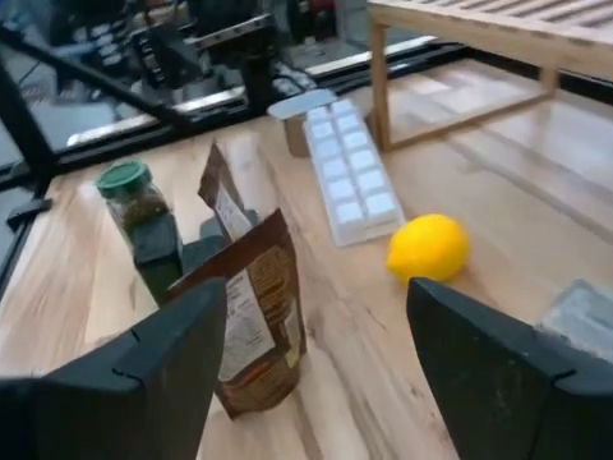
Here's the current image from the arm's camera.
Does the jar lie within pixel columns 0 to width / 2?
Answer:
yes
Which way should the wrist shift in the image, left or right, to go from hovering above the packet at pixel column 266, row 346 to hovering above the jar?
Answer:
left
